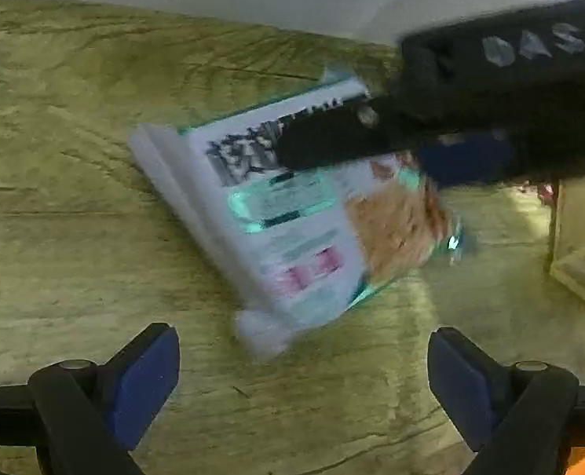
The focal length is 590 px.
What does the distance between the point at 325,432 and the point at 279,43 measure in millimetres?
163

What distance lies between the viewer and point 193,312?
19.6 cm

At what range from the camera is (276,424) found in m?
0.196

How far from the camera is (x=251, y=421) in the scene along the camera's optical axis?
0.192 meters

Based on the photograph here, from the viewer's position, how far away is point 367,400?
21.4cm

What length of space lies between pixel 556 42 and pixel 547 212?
0.686 ft

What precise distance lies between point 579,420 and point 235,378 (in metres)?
0.128

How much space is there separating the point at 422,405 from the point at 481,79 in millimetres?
145

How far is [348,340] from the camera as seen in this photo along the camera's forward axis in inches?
8.60

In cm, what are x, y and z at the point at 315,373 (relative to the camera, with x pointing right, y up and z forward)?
(0.8, -4.9, 20.8)

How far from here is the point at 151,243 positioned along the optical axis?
0.647 ft

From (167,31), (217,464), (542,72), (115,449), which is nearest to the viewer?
(115,449)

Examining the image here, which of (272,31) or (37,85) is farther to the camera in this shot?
(272,31)

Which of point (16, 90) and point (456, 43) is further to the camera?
point (16, 90)

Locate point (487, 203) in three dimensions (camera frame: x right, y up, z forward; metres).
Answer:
(0.095, 0.016, 0.277)

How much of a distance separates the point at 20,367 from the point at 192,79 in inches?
5.00

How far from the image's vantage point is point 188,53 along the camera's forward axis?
0.749ft

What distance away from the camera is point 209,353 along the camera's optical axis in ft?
0.637

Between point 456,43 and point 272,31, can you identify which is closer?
point 456,43

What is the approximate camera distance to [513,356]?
25.4 cm

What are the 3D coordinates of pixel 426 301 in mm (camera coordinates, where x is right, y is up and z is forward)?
(56, -27, 241)

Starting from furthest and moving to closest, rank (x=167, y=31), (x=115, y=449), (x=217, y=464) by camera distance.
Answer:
(x=167, y=31) > (x=217, y=464) > (x=115, y=449)

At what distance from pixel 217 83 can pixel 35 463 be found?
156 millimetres
